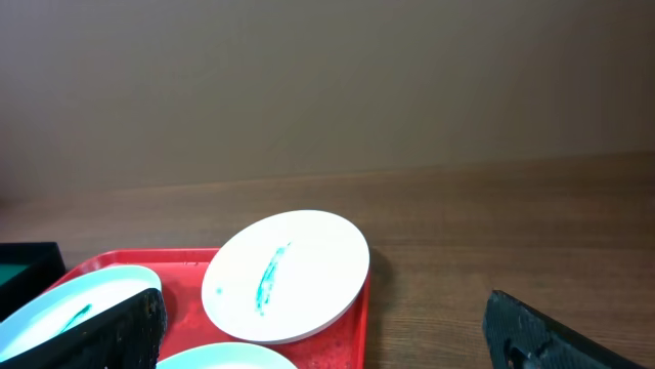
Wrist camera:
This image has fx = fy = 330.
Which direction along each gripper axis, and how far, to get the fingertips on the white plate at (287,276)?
left 4.3 cm; down 17.8 cm; forward 22.3 cm
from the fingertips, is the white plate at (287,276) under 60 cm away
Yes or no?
yes
